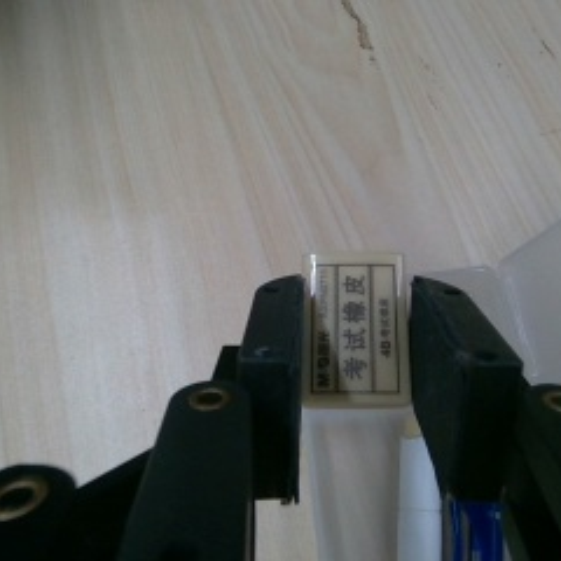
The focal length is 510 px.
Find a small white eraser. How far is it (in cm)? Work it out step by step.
Location: (356, 344)
Opposite edges: (356, 253), (356, 405)
Apparent size = 405 − 253 = 152 px
True size ≈ 3.0 cm
Distance from the camera = focal length × true size ÷ apparent size = 510 × 3.0 ÷ 152 = 10.1 cm
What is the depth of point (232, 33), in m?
0.243
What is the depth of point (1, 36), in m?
0.242
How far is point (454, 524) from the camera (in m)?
0.144
